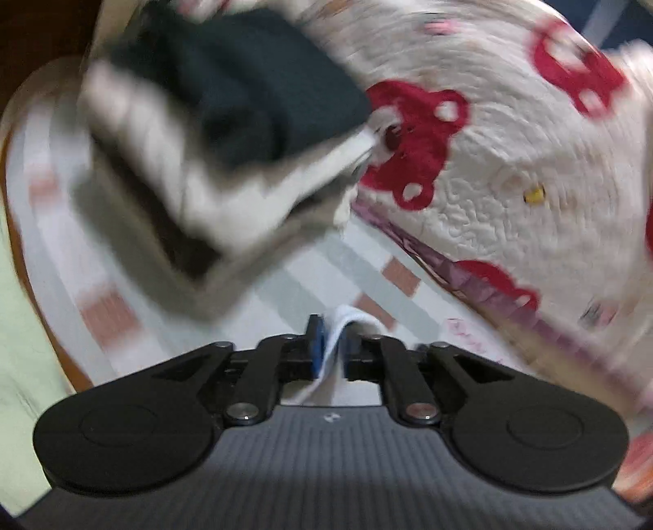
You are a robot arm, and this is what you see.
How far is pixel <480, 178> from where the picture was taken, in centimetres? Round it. 48 centimetres
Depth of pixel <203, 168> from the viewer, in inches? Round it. 7 inches
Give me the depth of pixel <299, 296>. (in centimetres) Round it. 37 centimetres
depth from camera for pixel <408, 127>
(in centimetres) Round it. 50 centimetres
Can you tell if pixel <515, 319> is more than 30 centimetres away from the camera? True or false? true
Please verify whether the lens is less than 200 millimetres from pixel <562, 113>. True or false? false
